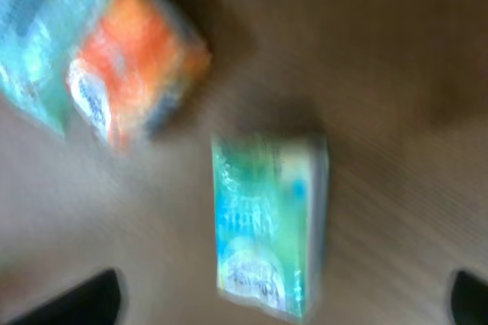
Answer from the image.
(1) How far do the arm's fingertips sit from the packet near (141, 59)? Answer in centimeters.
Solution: 12.6 centimeters
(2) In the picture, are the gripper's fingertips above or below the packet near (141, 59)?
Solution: below
